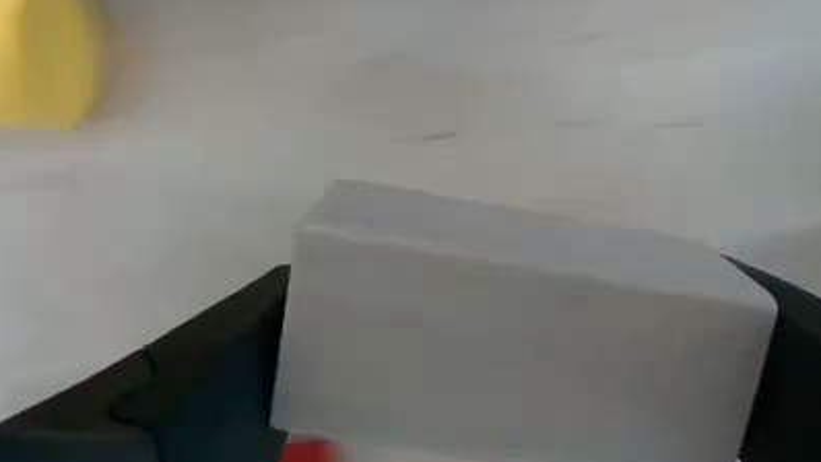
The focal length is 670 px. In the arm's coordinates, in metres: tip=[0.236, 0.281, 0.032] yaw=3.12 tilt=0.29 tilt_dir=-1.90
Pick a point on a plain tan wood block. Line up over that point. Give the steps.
Plain tan wood block: at (514, 339)
Going straight down, the gripper lands at: (491, 294)
Error right in the picture: about -0.002 m
Error up in the picture: about 0.001 m
Picture right, in the arm's axes = (cos(yaw), sin(yaw)) = (cos(3.12), sin(3.12)) = (-1.000, 0.022)
Picture up, in the arm's axes = (-sin(yaw), cos(yaw)) = (-0.022, -1.000)
Move = error right * picture right + error up * picture up = -0.002 * (-1.000, 0.022) + 0.001 * (-0.022, -1.000) = (0.002, -0.001) m
Goal = tip + move = (0.236, 0.281) + (0.002, -0.001) = (0.238, 0.280) m
Length of the move = sqrt(0.002^2 + (-0.001)^2) = 0.002 m
Lined up already (within 0.02 m)? 0.002 < 0.02, so yes
